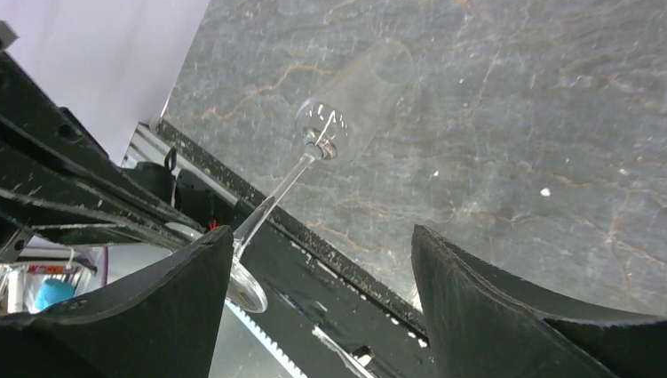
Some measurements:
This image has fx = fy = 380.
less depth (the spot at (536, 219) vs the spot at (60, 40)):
the spot at (536, 219)
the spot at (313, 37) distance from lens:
51.7 cm
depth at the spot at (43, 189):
16.3 cm
